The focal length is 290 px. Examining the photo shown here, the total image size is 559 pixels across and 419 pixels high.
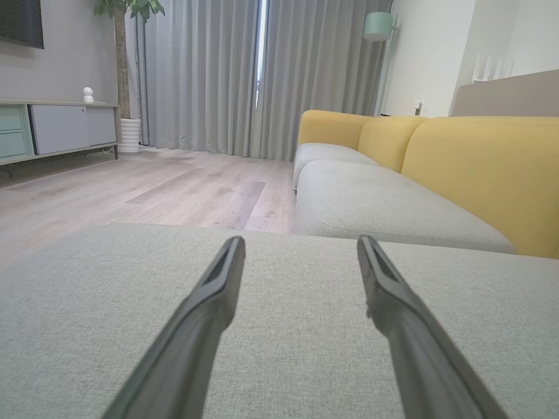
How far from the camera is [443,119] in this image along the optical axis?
4.471 ft

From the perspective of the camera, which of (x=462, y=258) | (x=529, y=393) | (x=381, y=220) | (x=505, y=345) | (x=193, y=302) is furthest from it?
(x=381, y=220)

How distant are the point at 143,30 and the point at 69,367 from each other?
412.9 cm

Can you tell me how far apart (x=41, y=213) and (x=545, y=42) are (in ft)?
8.76

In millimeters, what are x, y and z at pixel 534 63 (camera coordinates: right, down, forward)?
(1354, -781, 1392)

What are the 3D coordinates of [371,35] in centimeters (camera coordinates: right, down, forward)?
(94.4, -178.6, 288.1)

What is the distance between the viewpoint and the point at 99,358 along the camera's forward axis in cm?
22.6

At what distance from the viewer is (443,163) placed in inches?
46.72

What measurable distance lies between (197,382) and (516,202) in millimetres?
975

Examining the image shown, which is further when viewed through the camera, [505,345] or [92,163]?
[92,163]

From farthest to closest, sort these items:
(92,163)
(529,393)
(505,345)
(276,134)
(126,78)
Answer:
(276,134) > (126,78) > (92,163) > (505,345) > (529,393)

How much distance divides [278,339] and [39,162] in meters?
2.94

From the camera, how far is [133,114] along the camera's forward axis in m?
3.60

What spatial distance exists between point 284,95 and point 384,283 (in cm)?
373.4

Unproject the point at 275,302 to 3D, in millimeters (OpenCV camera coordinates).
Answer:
(-4, 100, 299)

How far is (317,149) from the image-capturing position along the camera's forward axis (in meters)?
2.17

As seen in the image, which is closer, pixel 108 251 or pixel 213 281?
pixel 213 281

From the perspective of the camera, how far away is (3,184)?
177.7 centimetres

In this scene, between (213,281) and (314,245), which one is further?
(314,245)

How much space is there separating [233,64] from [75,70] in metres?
1.61

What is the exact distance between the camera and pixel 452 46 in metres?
1.78

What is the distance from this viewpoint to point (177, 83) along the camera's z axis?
11.707 ft

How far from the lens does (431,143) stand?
1.33 meters
